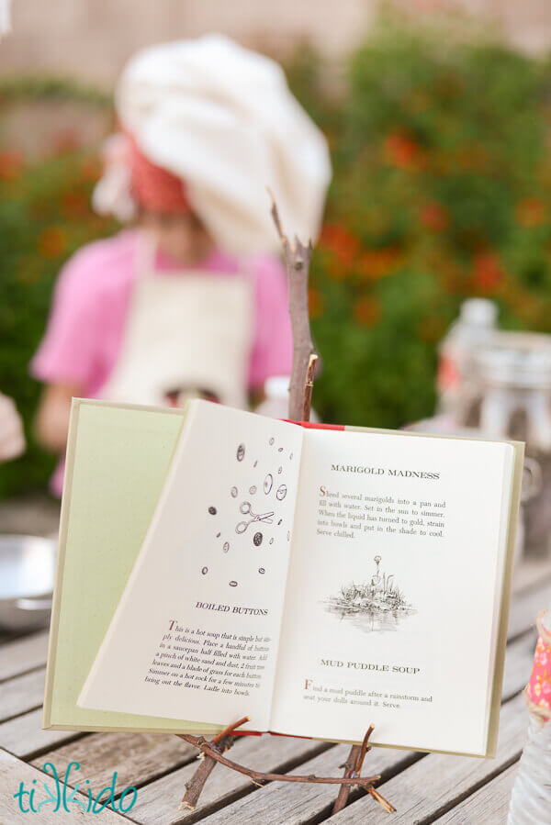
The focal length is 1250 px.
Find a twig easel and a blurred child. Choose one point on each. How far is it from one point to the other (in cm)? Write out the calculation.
Twig easel: pixel (296, 413), depth ~ 83.2 cm
Blurred child: pixel (185, 238), depth ~ 149.5 cm
Gap across the image ~ 24.1 cm
Depth gap = 149.5 - 83.2 = 66.3 cm
Straight-line distance = sqrt(gap across the image**2 + depth gap**2) = sqrt(24.1**2 + 66.3**2) = 70.5 cm
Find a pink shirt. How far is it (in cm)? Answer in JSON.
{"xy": [107, 310], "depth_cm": 153.2}
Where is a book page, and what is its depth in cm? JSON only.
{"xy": [208, 577], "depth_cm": 78.5}
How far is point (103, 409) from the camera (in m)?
0.79
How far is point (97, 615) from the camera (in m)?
0.80
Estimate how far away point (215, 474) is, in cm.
77.3
